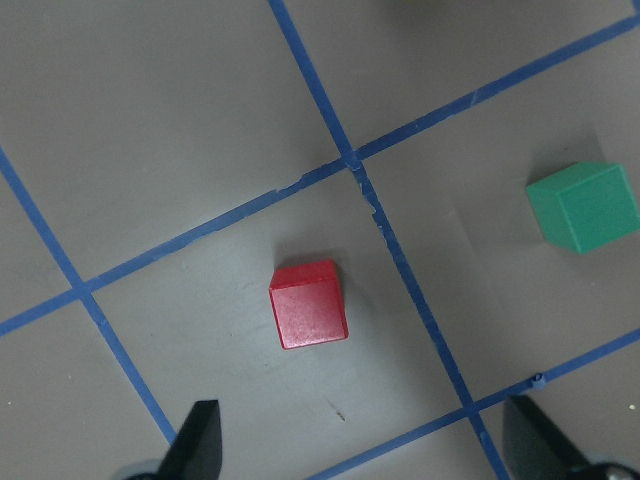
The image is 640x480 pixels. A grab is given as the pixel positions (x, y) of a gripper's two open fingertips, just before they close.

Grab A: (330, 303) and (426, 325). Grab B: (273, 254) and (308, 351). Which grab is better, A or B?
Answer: B

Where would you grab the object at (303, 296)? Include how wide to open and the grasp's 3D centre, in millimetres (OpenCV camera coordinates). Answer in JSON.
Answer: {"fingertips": [[262, 310], [356, 291]], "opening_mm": 73, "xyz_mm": [-10, 45, 355]}

